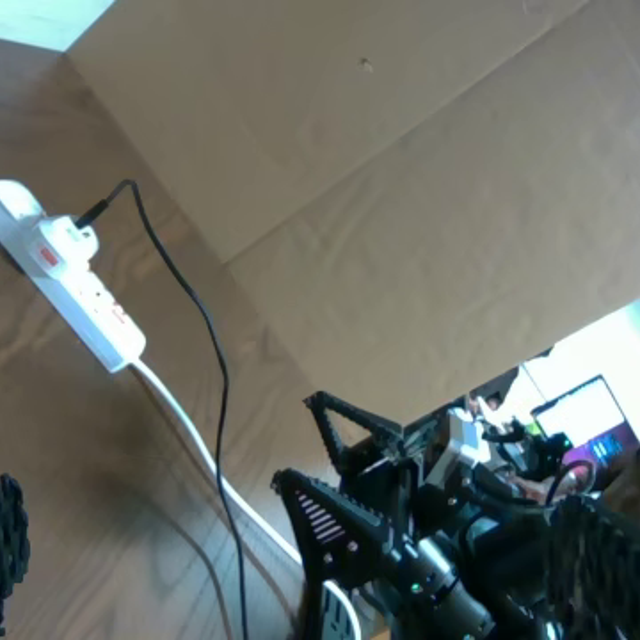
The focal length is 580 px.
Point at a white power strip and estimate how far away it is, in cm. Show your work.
Position in the image: (54, 248)
Opposite edges: (41, 289), (97, 243)
Apparent size = sqrt((97 - 41)^2 + (289 - 243)^2) = 72 px
Real size ≈ 6.7 cm
Depth = focal length * real size / apparent size = 580 * 6.7 / 72 = 54.0 cm
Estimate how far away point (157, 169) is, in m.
0.946
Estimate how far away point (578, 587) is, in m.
0.091
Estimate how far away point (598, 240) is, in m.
0.859
